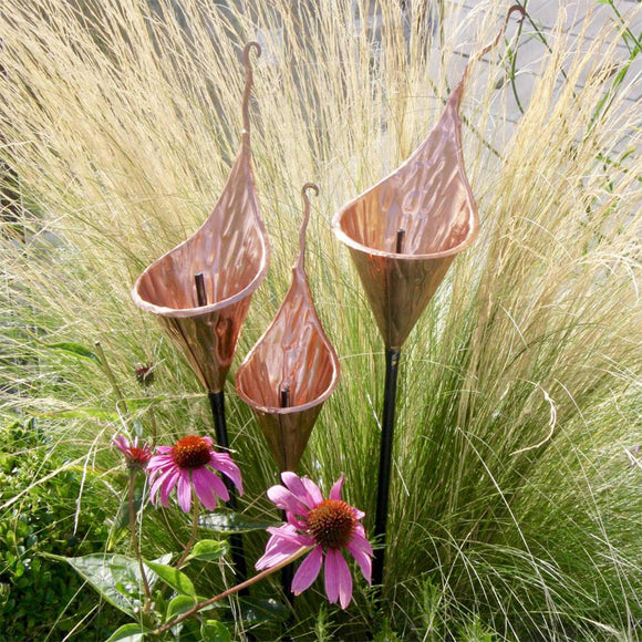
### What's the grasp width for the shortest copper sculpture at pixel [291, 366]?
roughly 7.8 cm

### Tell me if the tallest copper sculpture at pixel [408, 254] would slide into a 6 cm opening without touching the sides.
no

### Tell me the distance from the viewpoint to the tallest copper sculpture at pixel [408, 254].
roughly 110.5 cm

